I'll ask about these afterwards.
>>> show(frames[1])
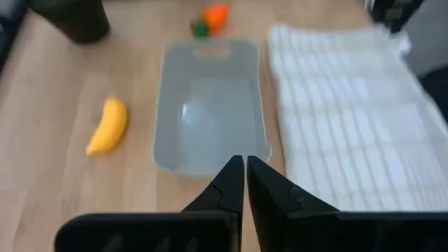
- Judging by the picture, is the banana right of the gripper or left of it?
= left
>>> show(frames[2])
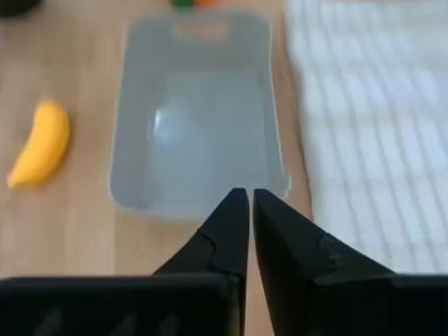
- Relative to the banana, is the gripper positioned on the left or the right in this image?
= right
